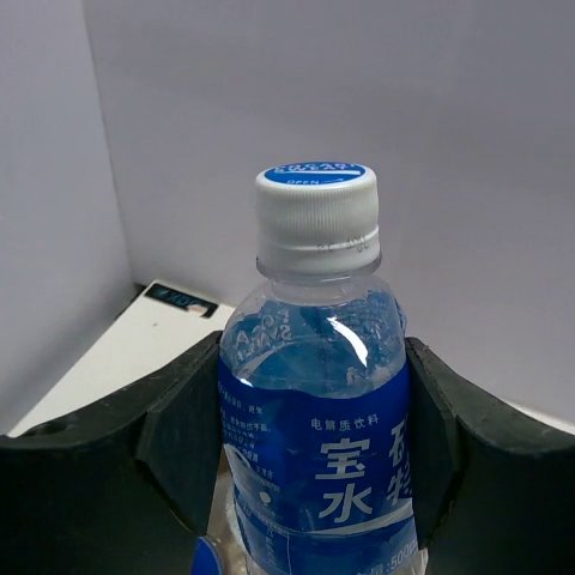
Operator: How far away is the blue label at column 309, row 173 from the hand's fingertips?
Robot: around 5.7 cm
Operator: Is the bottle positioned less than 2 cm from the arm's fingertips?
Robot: no
